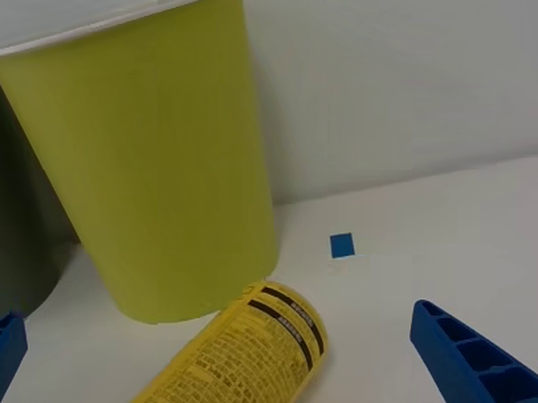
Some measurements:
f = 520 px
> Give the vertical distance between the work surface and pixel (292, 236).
0.000 meters
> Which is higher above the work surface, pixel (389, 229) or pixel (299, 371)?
pixel (299, 371)
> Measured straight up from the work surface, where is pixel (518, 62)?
0.098 meters
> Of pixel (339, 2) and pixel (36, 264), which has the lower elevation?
pixel (36, 264)
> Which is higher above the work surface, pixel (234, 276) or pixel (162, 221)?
pixel (162, 221)
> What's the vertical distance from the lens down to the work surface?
0.238 meters
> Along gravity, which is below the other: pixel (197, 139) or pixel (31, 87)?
pixel (197, 139)
